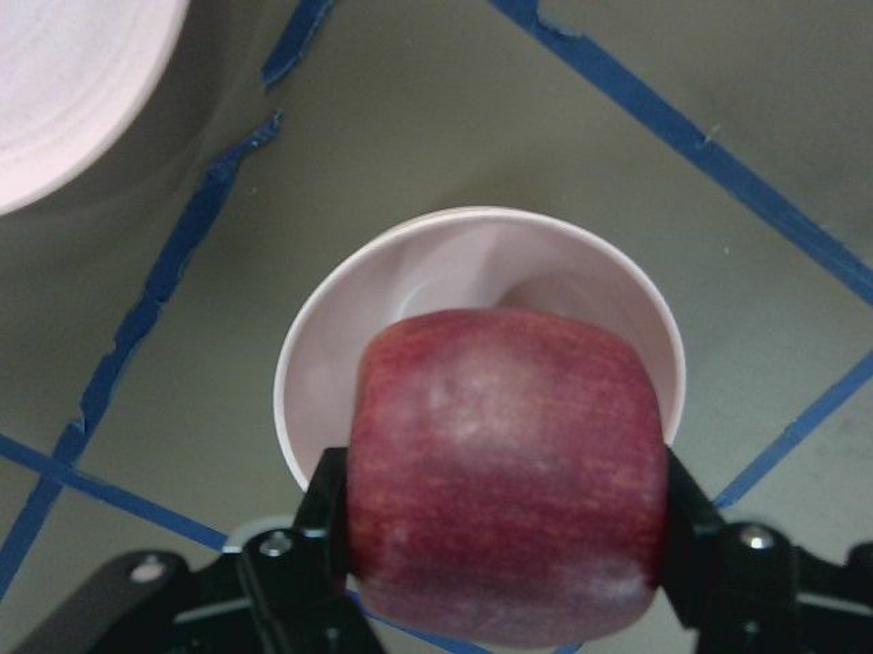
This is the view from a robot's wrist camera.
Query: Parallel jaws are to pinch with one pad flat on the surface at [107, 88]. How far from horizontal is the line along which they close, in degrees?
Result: Roughly 40°
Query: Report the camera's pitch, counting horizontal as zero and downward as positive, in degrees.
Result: Roughly 65°
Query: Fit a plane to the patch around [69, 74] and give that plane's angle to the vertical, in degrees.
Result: Roughly 75°
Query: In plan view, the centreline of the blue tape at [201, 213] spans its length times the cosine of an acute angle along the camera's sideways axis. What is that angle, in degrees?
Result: Roughly 54°
